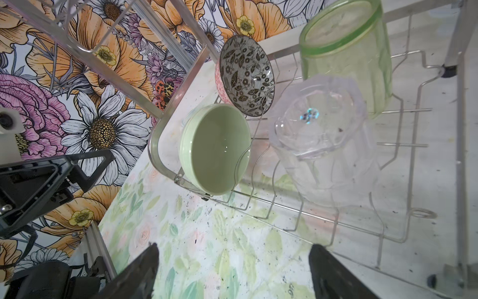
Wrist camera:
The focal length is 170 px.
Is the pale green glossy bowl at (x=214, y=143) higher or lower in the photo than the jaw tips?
The pale green glossy bowl at (x=214, y=143) is higher in the photo.

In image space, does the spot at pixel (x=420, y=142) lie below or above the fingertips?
The spot at pixel (x=420, y=142) appears above the fingertips in the camera image.

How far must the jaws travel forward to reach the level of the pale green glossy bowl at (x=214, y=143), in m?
Still 0.166 metres.

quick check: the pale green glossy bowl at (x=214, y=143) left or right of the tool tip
left

